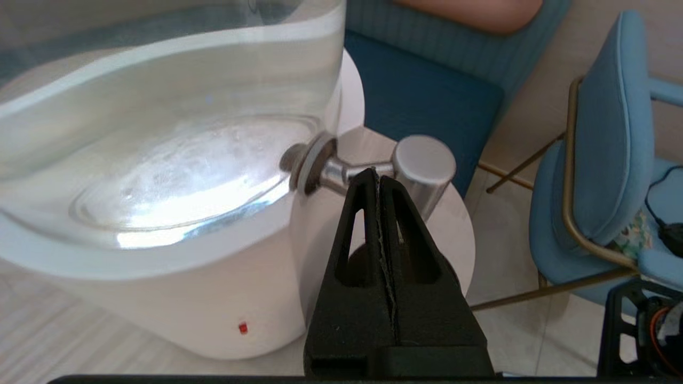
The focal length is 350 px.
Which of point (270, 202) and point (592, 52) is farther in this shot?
point (592, 52)

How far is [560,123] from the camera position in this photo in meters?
1.13

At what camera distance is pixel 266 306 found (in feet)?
0.72

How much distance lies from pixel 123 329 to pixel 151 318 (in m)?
0.20

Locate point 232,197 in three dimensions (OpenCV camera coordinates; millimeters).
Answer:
(-48, 0, 154)

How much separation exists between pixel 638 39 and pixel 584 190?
11.32 inches

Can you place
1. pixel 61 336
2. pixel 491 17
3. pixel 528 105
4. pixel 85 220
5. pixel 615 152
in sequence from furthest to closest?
pixel 528 105
pixel 491 17
pixel 615 152
pixel 61 336
pixel 85 220

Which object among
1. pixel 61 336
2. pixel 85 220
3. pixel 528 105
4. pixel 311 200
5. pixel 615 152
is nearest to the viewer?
pixel 85 220

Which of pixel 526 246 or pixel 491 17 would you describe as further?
pixel 526 246

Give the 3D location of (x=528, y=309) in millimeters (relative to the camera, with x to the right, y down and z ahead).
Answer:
(615, 367, 1143)

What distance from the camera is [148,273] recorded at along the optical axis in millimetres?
137

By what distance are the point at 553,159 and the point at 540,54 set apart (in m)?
0.29

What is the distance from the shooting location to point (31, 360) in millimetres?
328

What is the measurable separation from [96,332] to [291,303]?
0.24 metres

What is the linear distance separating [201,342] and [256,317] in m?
0.06

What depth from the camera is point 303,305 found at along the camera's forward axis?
26.4cm

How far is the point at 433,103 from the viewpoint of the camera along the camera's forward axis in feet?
3.30

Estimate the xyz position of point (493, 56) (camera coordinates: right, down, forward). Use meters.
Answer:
(0.442, -0.412, 1.010)

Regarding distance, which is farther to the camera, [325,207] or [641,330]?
[641,330]

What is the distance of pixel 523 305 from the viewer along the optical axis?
45.27 inches

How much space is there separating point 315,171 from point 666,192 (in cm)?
110.6

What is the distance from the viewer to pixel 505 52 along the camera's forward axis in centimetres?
98.9

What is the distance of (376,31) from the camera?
111.2 centimetres
